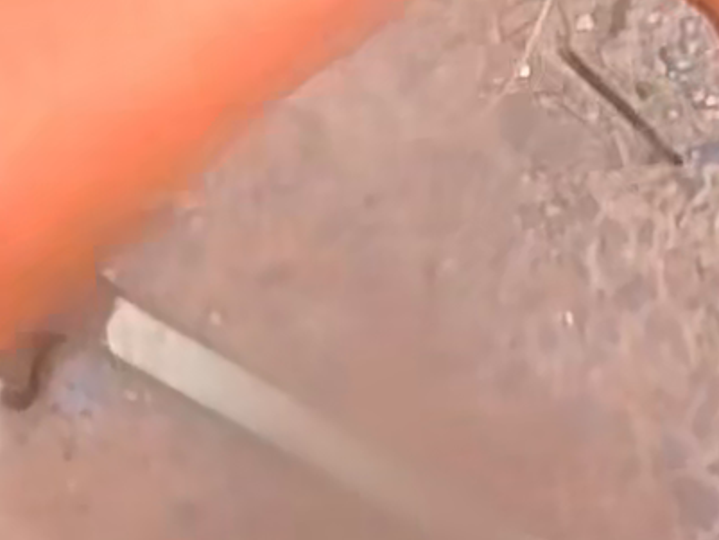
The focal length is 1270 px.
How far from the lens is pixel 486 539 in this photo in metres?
0.61

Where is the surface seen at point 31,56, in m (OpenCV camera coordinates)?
(-0.070, -0.045, 0.267)

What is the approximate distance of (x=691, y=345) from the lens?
0.62 metres

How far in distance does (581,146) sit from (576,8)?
6.7 cm

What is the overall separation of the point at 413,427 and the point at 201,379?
0.11 m

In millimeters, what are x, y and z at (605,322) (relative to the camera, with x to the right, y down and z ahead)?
(118, 26, 619)

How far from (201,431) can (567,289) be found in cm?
19.6

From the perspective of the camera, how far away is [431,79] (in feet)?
2.07

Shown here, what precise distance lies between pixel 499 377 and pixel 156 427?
0.578ft

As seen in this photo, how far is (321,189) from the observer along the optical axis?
0.64 m

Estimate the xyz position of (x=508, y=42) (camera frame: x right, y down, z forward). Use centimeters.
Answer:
(7.2, -11.0, 62.9)

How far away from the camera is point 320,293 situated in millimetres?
635

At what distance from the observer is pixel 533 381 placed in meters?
0.62

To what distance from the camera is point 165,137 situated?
290mm

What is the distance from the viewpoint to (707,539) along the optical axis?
2.003 feet

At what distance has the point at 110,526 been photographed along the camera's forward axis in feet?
2.10
